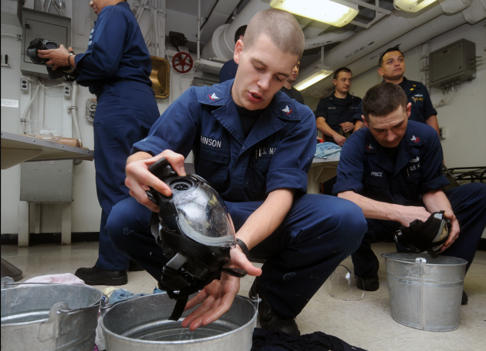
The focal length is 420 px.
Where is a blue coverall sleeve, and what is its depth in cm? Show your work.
Location: (293, 155)
Opposite edges: (267, 194), (311, 111)
Apparent size = √((311 − 267)² + (194 − 111)²) = 94 px
Real size ≈ 31.0 cm
Distance = focal length × real size ÷ apparent size = 420 × 31.0 ÷ 94 = 138.5 cm
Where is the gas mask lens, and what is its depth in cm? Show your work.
Location: (202, 213)
Opposite edges: (175, 179), (230, 246)
Apparent size = √((230 − 175)² + (246 − 179)²) = 87 px
Real size ≈ 18.3 cm
Distance = focal length × real size ÷ apparent size = 420 × 18.3 ÷ 87 = 88.3 cm
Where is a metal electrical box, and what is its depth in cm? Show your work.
Location: (42, 32)
Opposite edges: (26, 75), (51, 13)
Apparent size = √((51 − 26)² + (75 − 13)²) = 67 px
Real size ≈ 52.0 cm
Distance = focal length × real size ÷ apparent size = 420 × 52.0 ÷ 67 = 326.0 cm
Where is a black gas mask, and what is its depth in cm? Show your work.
Location: (190, 235)
Opposite edges: (163, 158), (178, 318)
Apparent size = √((178 − 163)² + (318 − 158)²) = 161 px
Real size ≈ 33.4 cm
Distance = focal length × real size ÷ apparent size = 420 × 33.4 ÷ 161 = 87.1 cm
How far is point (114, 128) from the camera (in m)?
1.898
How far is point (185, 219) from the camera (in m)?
0.851
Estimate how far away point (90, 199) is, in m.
3.556
